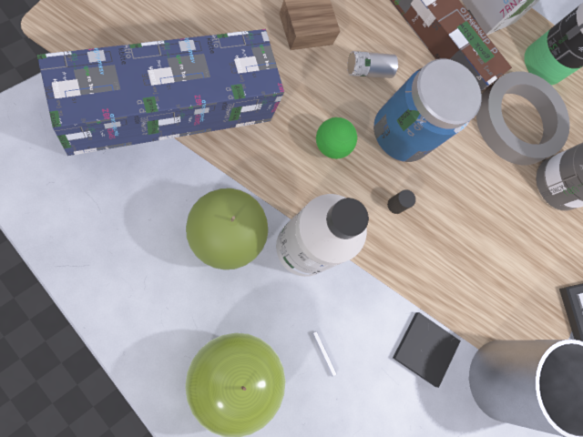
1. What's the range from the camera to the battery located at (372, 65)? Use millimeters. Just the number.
541
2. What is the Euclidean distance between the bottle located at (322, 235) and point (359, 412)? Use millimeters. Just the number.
196
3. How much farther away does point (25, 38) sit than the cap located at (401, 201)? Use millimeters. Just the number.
722
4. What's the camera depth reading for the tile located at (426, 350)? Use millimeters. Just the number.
498
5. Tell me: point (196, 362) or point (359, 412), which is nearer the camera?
point (196, 362)
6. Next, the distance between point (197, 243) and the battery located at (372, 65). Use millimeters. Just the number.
279
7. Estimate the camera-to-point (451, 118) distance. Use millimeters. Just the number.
454
